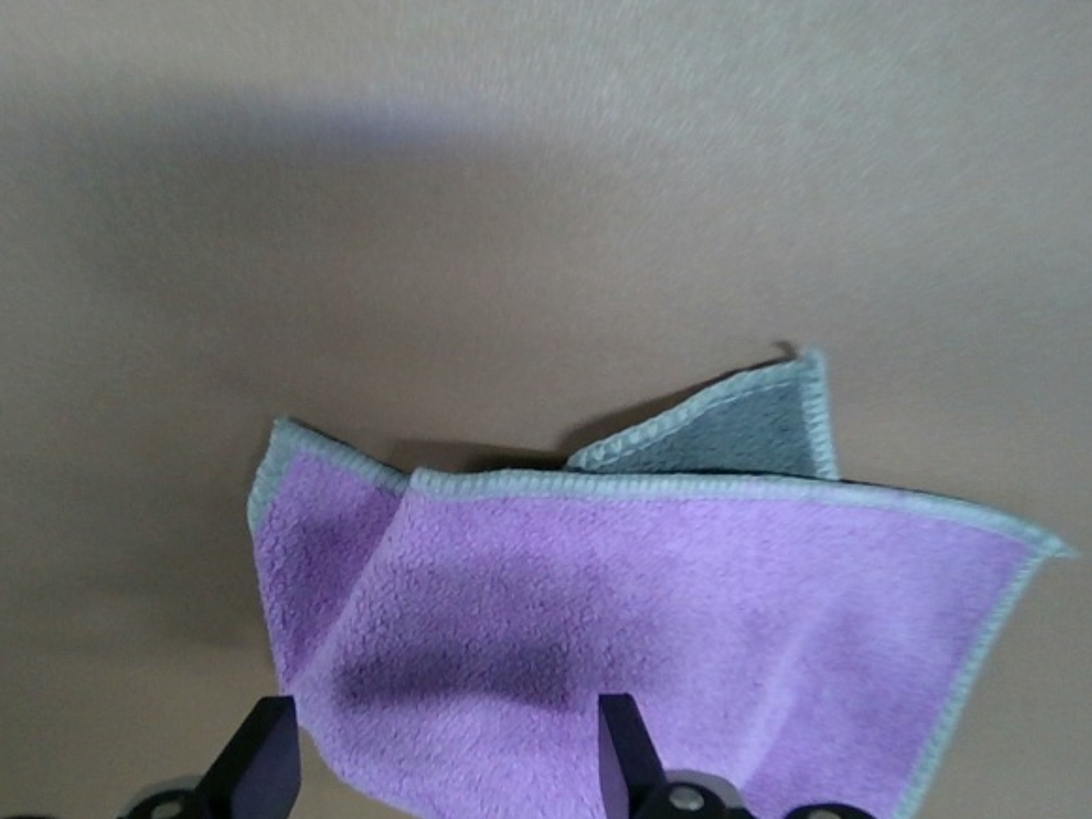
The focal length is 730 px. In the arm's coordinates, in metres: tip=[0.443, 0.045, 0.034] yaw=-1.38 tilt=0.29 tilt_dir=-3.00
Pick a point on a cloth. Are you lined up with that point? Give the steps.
Cloth: at (445, 765)
Spot straight below the gripper: (451, 692)
Gap right in the picture ~ -0.002 m
Gap up in the picture ~ -0.015 m
Picture right, in the arm's axes = (cos(yaw), sin(yaw)) = (cos(-1.38), sin(-1.38)) = (0.190, -0.982)
Picture up, in the arm's axes = (-sin(yaw), cos(yaw)) = (0.982, 0.190)
Move = gap right * picture right + gap up * picture up = -0.002 * (0.190, -0.982) + (-0.015) * (0.982, 0.190) = (-0.015, -0.001) m
New position = tip + move = (0.443, 0.045) + (-0.015, -0.001) = (0.428, 0.044) m
Length of the move = sqrt((-0.015)**2 + (-0.001)**2) = 0.015 m
Lined up (within 0.02 m)? 0.015 < 0.02, so yes
